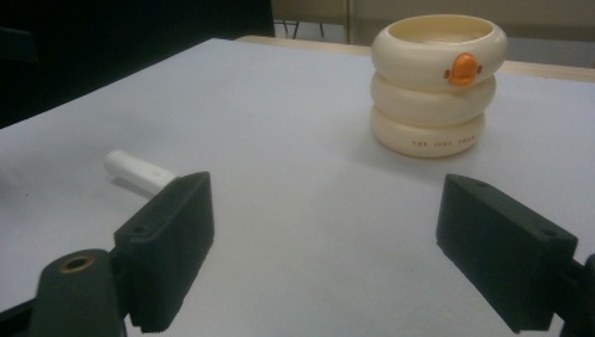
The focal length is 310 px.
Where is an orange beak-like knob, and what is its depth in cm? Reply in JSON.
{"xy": [465, 66], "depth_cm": 21.2}
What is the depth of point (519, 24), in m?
1.349
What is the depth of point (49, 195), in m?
0.302
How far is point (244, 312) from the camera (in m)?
0.188
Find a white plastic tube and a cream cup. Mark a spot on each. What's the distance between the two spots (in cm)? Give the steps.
White plastic tube: at (149, 177), depth: about 27.5 cm
Cream cup: at (438, 52), depth: about 21.8 cm
Offset across the image: about 25.2 cm
Depth offset = 27.5 - 21.8 = 5.7 cm
Straight-line distance = sqrt(offset across the image^2 + depth offset^2) = sqrt(25.2^2 + 5.7^2) = 25.8 cm
